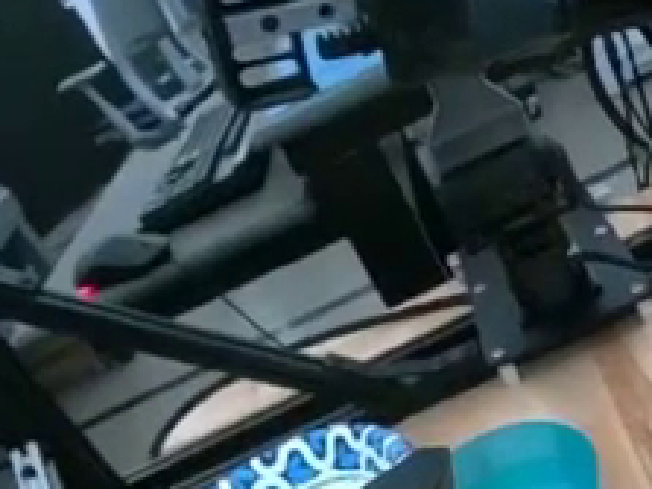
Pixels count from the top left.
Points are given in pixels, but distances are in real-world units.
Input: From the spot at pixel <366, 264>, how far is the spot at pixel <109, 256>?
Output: 27.3 cm
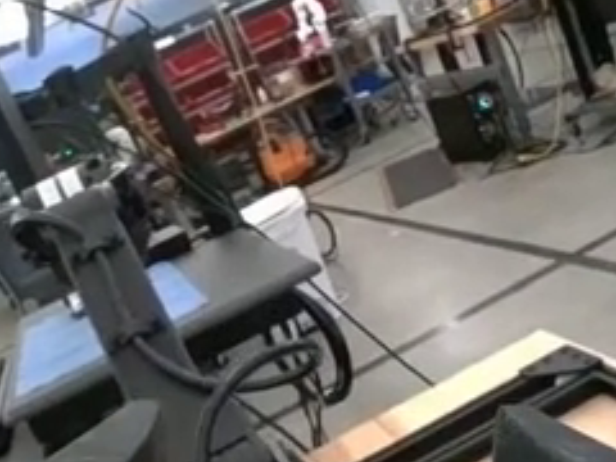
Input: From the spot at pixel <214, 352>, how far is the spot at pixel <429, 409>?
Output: 35.5 cm
